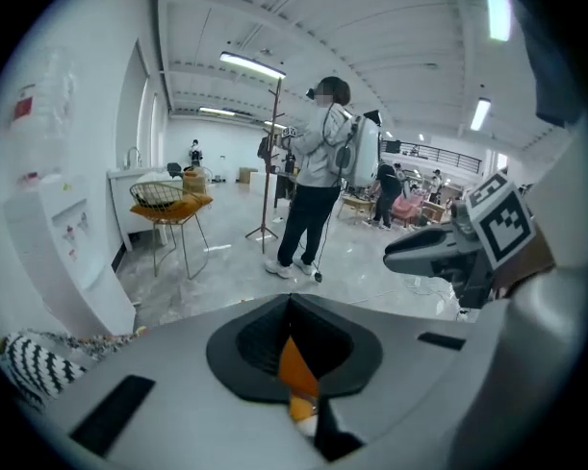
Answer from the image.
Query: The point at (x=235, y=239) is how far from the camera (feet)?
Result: 5.4 feet
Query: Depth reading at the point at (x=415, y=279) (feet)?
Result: 4.6 feet
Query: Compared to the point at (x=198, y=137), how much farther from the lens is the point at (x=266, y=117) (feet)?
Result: 2.1 feet
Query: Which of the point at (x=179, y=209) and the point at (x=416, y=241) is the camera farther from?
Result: The point at (x=179, y=209)
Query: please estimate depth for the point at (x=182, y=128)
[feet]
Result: 11.2 feet
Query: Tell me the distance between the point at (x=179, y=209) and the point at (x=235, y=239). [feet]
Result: 2.9 feet
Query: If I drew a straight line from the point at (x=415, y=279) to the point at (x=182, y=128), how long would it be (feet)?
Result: 22.6 feet
